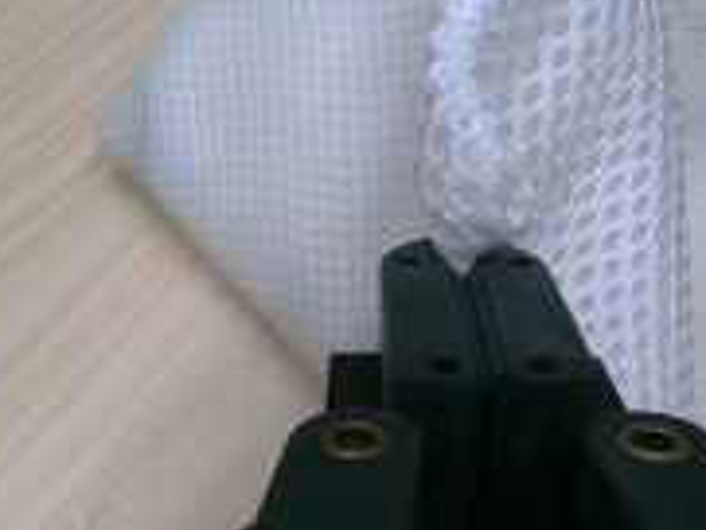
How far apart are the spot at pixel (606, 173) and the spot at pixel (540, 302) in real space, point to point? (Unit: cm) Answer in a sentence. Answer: distance from the spot at pixel (606, 173) to the spot at pixel (540, 302) is roughly 5.7 cm
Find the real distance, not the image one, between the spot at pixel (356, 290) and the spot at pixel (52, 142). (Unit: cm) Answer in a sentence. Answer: The real-world distance between the spot at pixel (356, 290) and the spot at pixel (52, 142) is approximately 11.3 cm.
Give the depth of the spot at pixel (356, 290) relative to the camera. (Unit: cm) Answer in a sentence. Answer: The camera's distance to the spot at pixel (356, 290) comes out to 19.1 cm.
